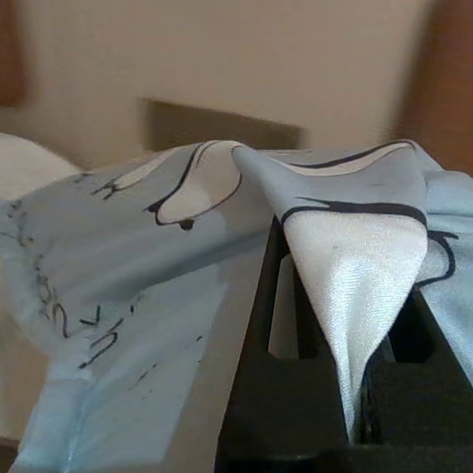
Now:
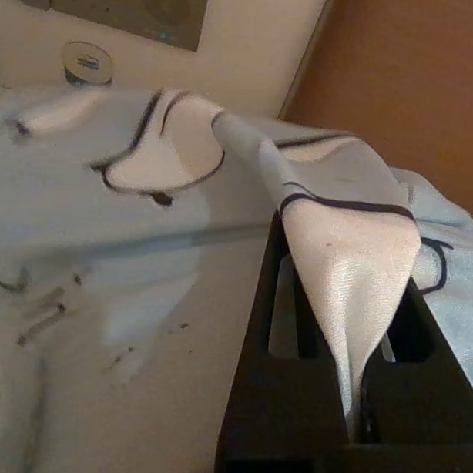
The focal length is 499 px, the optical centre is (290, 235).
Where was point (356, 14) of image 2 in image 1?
[428, 132]
